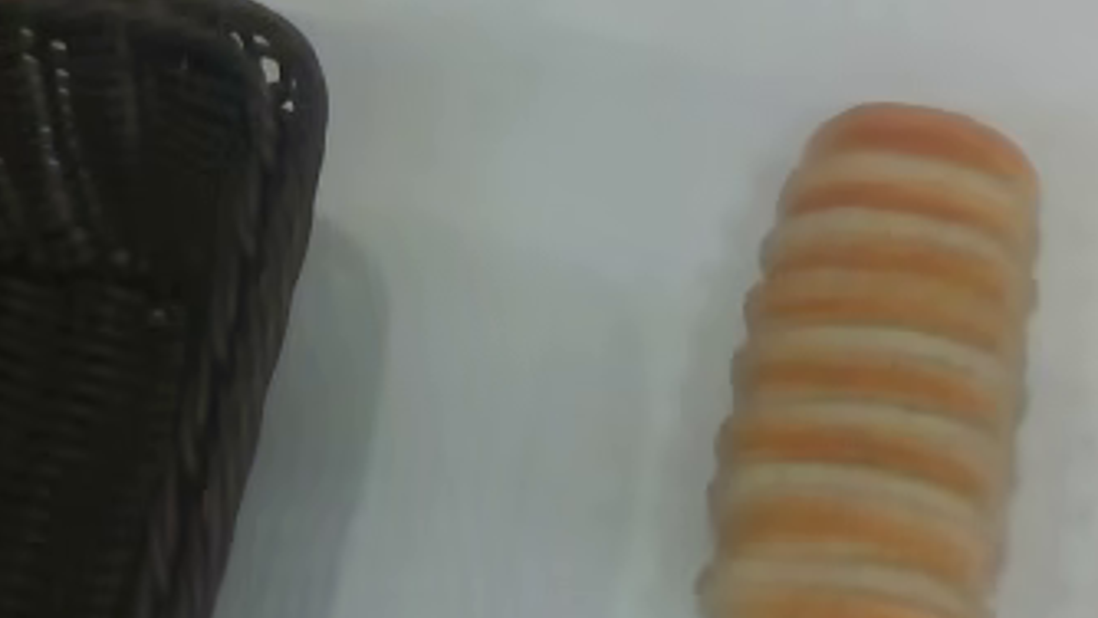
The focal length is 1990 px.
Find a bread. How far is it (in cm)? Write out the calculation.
Location: (882, 402)
Endpoints: (733, 388), (1017, 426)
Size in the image = √((1017 − 733)² + (426 − 388)²) = 287 px
Real size ≈ 6.2 cm
Distance = focal length × real size ÷ size in the image = 1990 × 6.2 ÷ 287 = 43.0 cm
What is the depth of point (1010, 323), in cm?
45.4
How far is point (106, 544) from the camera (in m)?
0.47
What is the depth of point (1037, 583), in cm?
45.5
